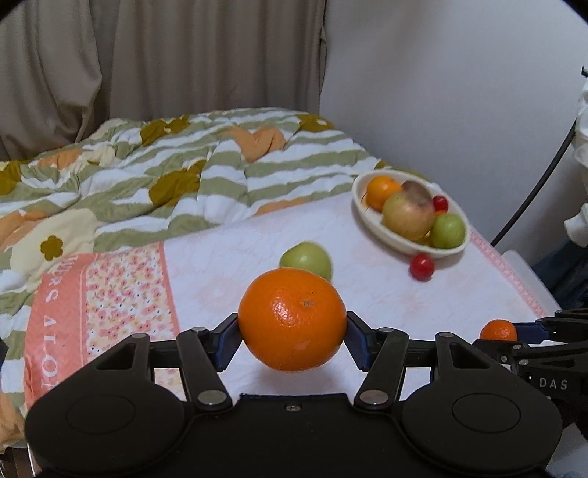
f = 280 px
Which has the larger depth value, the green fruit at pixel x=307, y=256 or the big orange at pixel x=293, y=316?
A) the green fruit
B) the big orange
A
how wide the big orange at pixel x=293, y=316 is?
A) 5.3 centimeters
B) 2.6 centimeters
A
